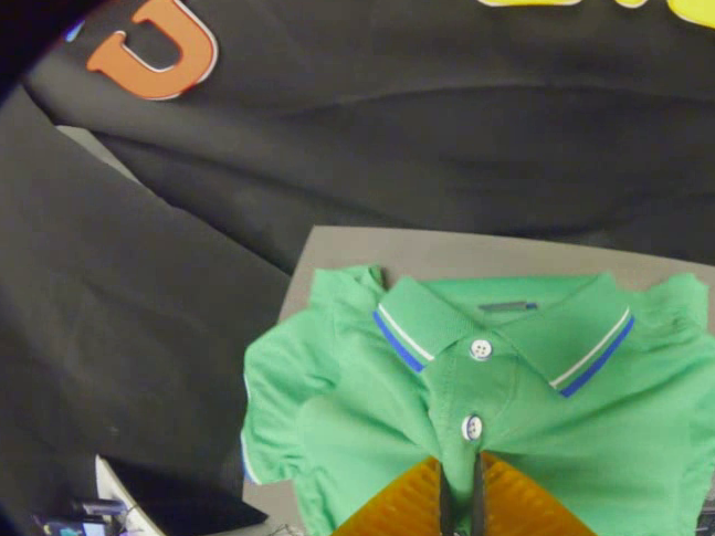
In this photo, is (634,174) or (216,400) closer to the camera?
(634,174)

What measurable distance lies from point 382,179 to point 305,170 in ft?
0.532

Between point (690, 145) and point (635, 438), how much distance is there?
57.5cm

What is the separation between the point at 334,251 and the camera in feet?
1.024

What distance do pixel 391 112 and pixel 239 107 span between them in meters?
0.280

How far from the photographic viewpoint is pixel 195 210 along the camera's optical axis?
36.58 inches

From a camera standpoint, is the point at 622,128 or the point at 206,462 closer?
the point at 622,128

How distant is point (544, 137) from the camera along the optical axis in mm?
474

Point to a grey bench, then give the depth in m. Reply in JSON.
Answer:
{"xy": [512, 251], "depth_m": 0.235}

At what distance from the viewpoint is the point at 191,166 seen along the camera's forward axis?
74.4 cm

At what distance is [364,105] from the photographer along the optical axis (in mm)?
510

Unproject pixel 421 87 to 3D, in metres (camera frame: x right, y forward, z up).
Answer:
(0.067, 0.448, 0.301)

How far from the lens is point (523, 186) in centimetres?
61.1

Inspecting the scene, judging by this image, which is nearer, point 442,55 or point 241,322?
point 442,55

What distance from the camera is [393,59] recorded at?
40.6cm

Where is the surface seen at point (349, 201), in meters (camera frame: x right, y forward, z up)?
(-0.023, 0.785, 0.168)

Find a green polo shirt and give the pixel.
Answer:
[501,400]

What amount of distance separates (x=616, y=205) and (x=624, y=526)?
2.333ft

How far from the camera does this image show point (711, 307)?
0.152m
